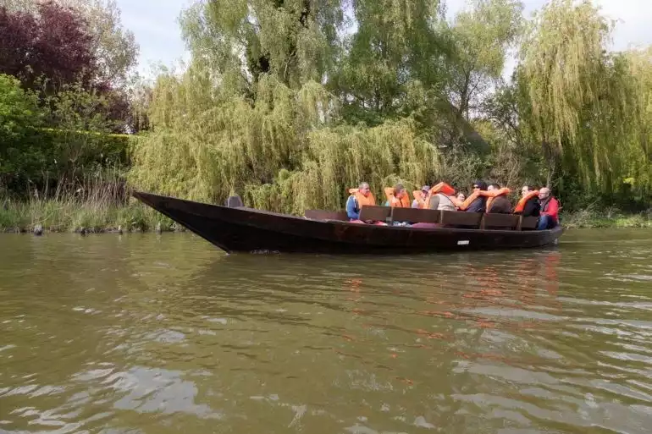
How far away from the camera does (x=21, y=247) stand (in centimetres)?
935

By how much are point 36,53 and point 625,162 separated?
22.4m

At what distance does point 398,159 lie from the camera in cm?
1432

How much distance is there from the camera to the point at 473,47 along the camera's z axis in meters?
20.7

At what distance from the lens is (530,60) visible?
717 inches

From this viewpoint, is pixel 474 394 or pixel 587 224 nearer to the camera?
pixel 474 394

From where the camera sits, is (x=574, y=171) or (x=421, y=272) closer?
(x=421, y=272)

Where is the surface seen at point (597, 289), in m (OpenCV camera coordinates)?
(3.07, 0.82, 5.73)

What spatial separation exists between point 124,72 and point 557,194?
22099mm

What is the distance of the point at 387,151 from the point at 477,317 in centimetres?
983

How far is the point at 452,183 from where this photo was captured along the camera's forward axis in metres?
17.6

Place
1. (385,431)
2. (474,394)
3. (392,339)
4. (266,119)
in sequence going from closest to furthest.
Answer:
(385,431) → (474,394) → (392,339) → (266,119)

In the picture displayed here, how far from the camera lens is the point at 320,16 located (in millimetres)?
15336

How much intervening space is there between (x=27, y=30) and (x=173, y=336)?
1912cm

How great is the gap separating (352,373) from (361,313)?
1.49m

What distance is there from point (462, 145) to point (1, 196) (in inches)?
607

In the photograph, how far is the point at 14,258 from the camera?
25.7ft

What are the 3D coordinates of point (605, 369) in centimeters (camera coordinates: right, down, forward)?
(170, 93, 308)

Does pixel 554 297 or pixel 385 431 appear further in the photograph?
pixel 554 297

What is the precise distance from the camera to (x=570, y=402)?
2.61 meters

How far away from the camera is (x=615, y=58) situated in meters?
18.2

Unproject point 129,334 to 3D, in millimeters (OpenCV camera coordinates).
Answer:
(-1462, 874, 3766)

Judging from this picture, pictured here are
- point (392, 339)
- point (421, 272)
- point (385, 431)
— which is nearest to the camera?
point (385, 431)
